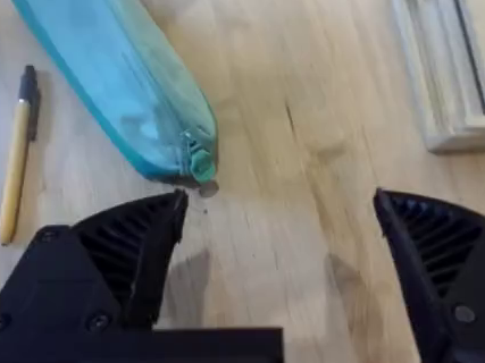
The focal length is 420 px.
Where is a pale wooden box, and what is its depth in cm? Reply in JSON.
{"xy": [474, 64], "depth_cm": 38.3}
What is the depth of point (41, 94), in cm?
35.2
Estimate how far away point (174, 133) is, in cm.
30.0
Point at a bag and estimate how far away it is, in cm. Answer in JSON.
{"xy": [110, 76], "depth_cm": 31.1}
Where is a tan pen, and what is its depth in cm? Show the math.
Pixel: (17, 160)
Edge pixels: (7, 243), (33, 66)
Span in the image = √((33 − 7)² + (243 − 66)²) = 179 px
Real span ≈ 14.9 cm
Distance = focal length × real span / span in the image = 420 × 14.9 / 179 = 35.0 cm
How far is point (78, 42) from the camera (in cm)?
31.9
